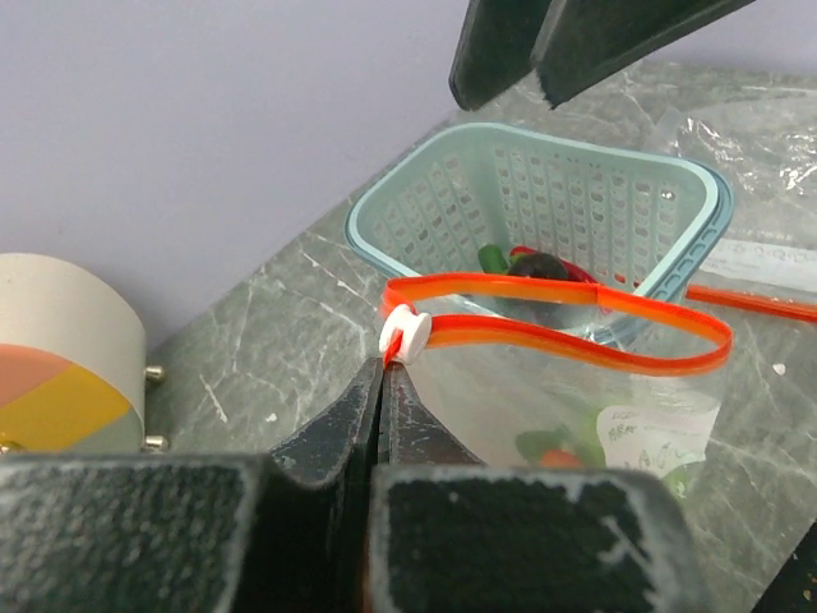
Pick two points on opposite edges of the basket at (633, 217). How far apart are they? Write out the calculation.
Actual size ≈ 29.8 cm
Edges: (367, 192), (727, 224)
Size in pixels = √((727 - 367)² + (224 - 192)²) = 361 px
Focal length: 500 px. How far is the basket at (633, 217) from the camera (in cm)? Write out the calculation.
Distance = focal length · actual size / size in pixels = 500 · 29.8 / 361 = 41.3 cm
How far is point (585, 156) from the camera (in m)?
0.43
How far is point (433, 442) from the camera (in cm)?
9.5
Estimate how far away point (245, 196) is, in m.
0.72
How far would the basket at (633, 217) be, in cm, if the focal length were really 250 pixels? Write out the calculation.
Distance = focal length · actual size / size in pixels = 250 · 29.8 / 361 = 20.6 cm
